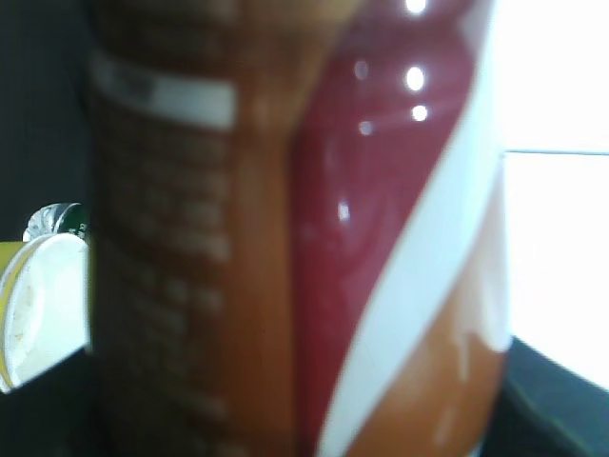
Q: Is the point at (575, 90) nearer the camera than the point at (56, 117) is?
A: No
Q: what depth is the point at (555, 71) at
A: 19.0 inches
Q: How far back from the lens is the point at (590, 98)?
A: 18.9 inches
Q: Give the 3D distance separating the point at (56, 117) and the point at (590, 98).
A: 19.2 inches
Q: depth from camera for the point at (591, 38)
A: 18.7 inches
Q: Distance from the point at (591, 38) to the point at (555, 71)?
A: 1.8 inches
